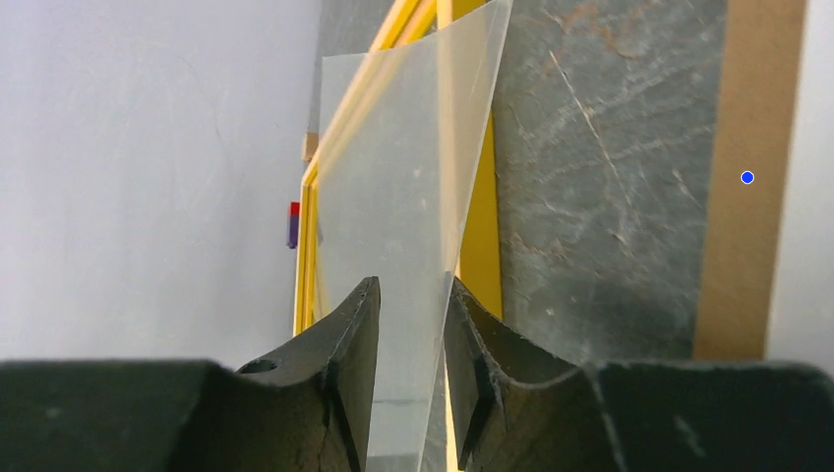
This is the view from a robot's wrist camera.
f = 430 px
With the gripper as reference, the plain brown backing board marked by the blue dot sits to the right.
